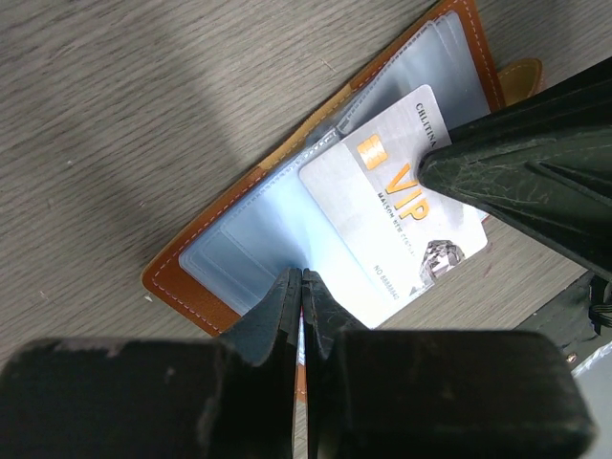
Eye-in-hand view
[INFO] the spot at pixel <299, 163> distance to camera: 13.4 cm.
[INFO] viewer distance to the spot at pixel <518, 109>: 12.6 cm.
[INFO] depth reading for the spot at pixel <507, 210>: 13.5 cm.
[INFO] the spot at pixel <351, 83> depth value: 13.3 cm.
